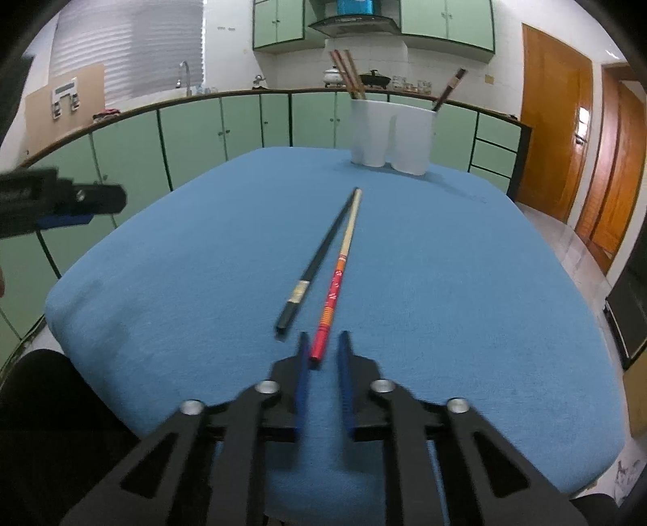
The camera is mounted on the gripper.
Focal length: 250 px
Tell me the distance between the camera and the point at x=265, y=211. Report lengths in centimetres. 25.6 centimeters
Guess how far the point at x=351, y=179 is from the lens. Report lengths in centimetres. 34.2 centimeters
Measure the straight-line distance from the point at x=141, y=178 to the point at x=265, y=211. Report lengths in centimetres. 133.1 centimeters
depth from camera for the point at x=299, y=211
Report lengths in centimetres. 25.4 centimeters
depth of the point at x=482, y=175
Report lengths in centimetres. 159.5 centimeters
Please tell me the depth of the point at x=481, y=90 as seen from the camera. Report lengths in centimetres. 148.3 centimeters
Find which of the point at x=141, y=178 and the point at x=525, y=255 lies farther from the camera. the point at x=141, y=178
